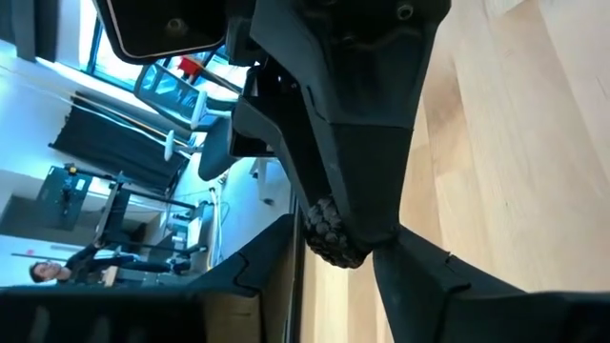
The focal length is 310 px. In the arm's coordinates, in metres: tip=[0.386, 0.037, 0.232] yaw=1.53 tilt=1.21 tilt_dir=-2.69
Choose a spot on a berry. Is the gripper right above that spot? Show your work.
Berry: at (335, 233)
Where the gripper would land: (565, 312)
Gap right in the picture ~ 0.015 m (measured parallel to the ground, though from here the point appears left of the landing spot)
Gap up in the picture ~ -0.011 m (measured parallel to the ground, though from here the point appears above the landing spot)
Picture right, in the arm's axes = (cos(yaw), sin(yaw)) = (cos(1.53), sin(1.53)) = (0.041, 0.999)
Picture up, in the arm's axes = (-sin(yaw), cos(yaw)) = (-0.999, 0.041)
Move = gap right * picture right + gap up * picture up = 0.015 * (0.041, 0.999) + (-0.011) * (-0.999, 0.041) = (0.012, 0.015) m
New position = tip + move = (0.386, 0.037) + (0.012, 0.015) = (0.398, 0.052) m
Length of the move = sqrt(0.012**2 + 0.015**2) = 0.019 m
Lined up (within 0.02 m)? 0.019 < 0.02, so yes
